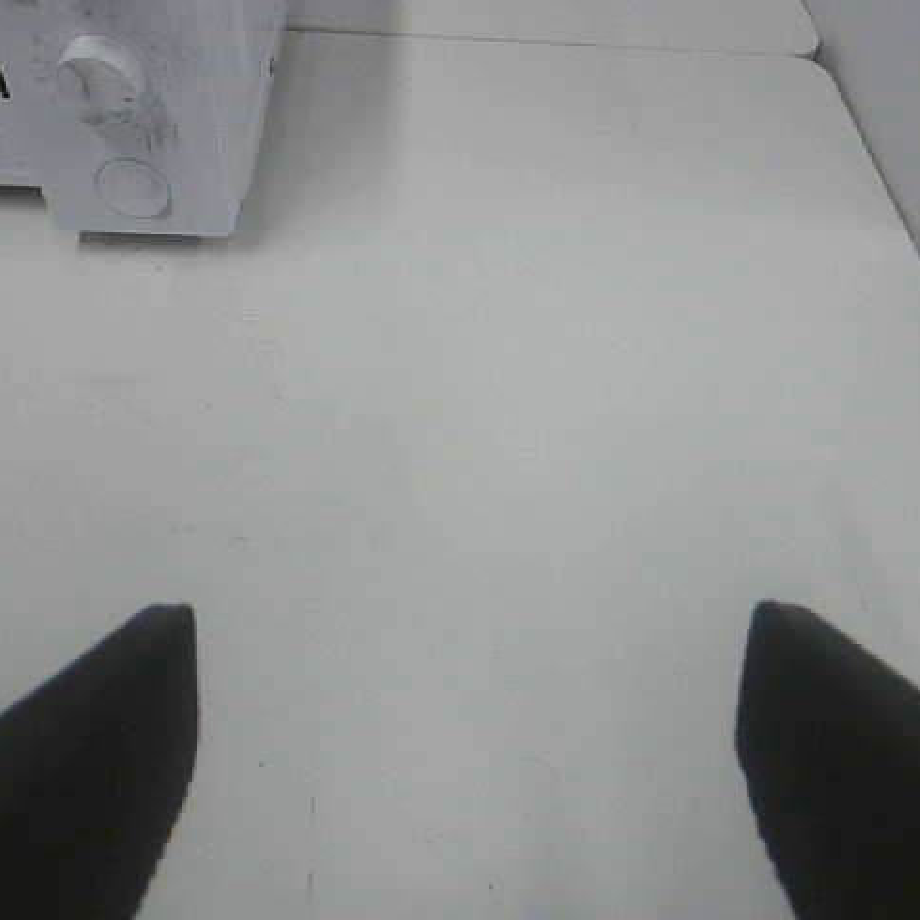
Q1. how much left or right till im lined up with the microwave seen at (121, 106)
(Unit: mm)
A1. left 148 mm

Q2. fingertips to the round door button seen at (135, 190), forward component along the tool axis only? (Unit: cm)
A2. approximately 39.4 cm

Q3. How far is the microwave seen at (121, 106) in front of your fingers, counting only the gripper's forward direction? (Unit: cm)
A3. approximately 35.2 cm

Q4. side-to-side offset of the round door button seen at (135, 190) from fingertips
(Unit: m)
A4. left 0.160 m

